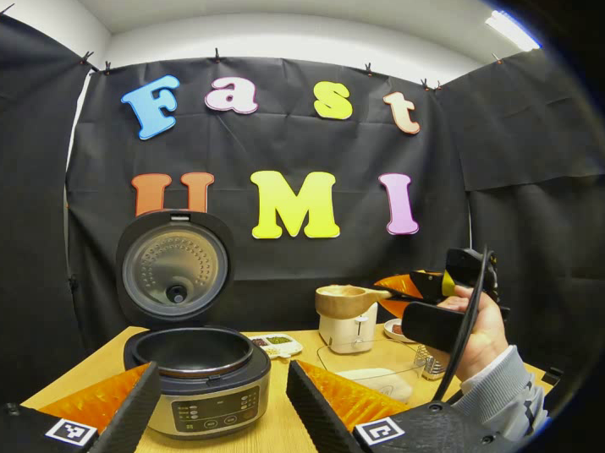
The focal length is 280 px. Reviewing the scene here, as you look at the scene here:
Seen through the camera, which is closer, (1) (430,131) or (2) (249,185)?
(2) (249,185)

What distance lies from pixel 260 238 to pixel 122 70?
1.082 metres

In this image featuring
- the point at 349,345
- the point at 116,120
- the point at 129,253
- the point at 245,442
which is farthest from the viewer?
the point at 116,120

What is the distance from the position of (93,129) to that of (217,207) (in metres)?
0.655

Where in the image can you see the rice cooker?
(208, 399)

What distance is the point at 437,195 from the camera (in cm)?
107.6

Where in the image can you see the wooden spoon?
(343,297)

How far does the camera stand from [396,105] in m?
1.132

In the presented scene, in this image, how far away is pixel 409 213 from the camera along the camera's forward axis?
1051 mm

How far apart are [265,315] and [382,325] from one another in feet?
1.367

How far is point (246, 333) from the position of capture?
0.776m

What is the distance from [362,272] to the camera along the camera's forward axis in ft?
3.255

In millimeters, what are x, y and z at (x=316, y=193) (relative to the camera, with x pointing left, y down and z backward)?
(-54, -142, -1010)

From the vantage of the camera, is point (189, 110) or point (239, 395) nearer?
point (239, 395)

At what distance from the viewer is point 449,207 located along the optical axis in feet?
3.513

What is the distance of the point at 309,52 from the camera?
112.0 cm

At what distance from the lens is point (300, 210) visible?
987mm

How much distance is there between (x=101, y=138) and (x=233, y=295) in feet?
2.872

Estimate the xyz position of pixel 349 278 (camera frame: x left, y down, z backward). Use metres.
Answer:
(-0.182, 0.212, -0.981)
